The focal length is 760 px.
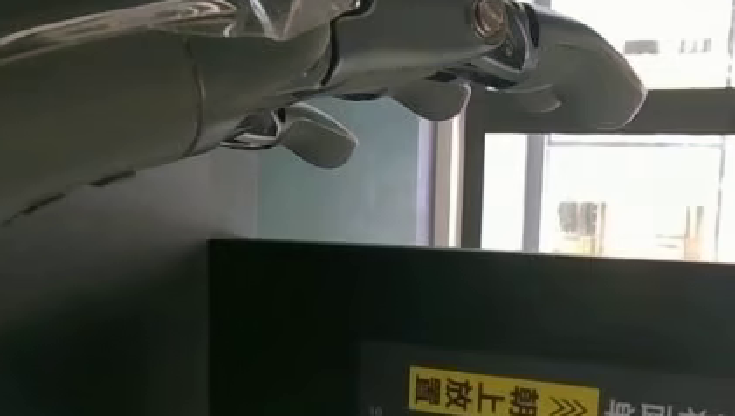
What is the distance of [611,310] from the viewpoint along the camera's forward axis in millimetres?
319

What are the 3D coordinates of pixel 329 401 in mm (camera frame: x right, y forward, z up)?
(-19, 378, -98)

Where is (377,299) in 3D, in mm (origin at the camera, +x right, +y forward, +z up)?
(6, 369, -45)

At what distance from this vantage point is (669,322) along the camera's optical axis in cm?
30.8

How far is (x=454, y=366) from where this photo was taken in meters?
0.35

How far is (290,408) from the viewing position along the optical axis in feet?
1.27

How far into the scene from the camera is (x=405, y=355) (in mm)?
361

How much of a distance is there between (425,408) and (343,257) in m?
0.08

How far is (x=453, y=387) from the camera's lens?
34.8 cm

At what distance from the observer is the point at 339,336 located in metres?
0.38

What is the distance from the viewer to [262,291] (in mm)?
399

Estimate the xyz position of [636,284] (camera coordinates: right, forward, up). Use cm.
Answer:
(11.6, 31.5, -3.2)

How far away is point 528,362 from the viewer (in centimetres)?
33.4
